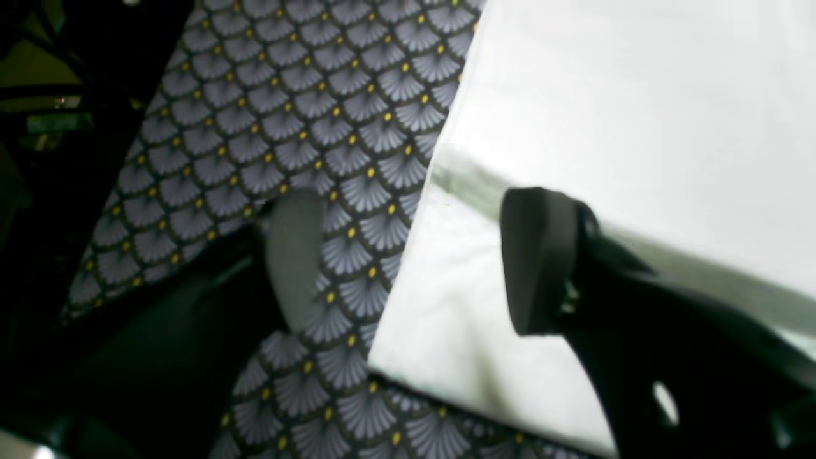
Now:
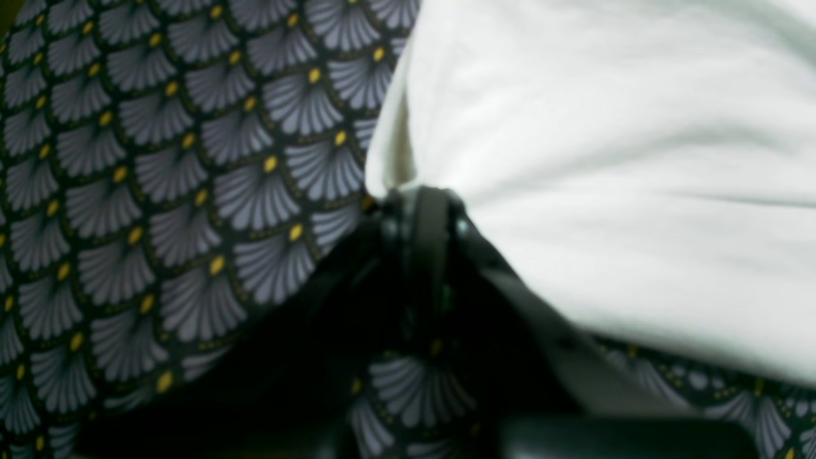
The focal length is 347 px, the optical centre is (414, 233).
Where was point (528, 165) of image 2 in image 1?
[468, 377]
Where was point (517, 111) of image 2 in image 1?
[460, 335]
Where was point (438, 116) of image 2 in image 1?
[407, 344]
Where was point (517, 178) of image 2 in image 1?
[461, 388]
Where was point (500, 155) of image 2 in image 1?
[449, 371]
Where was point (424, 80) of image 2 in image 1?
[396, 319]
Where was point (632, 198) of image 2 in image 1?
[539, 398]
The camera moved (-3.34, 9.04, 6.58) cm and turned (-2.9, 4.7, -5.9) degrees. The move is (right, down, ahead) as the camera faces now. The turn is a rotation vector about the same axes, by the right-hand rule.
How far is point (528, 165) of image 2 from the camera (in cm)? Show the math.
Same point in image 1: (468, 377)
Lens distortion: small
Without the rotation = (468, 377) rotated by (2.9, -4.7, 5.9) degrees = (425, 359)
Disparity in y = 359 - 165 = 194 px
Pixels from centre = 359 - 233 = 126 px
Depth = (focal length * move down - pixels from centre * move ahead) / disparity = (347 * 9.04 - 126 * 6.58) / 194 = (3136.88 - 829.08) / 194 = 2307.8 / 194 = 11.9 cm
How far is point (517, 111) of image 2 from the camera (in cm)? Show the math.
Same point in image 1: (460, 335)
Lens distortion: small
Without the rotation = (460, 335) rotated by (2.9, -4.7, 5.9) degrees = (421, 318)
Disparity in y = 318 - 111 = 207 px
Pixels from centre = 318 - 233 = 85 px
Depth = (focal length * move down - pixels from centre * move ahead) / disparity = (347 * 9.04 - 85 * 6.58) / 207 = (3136.88 - 559.3) / 207 = 2577.58 / 207 = 12.5 cm
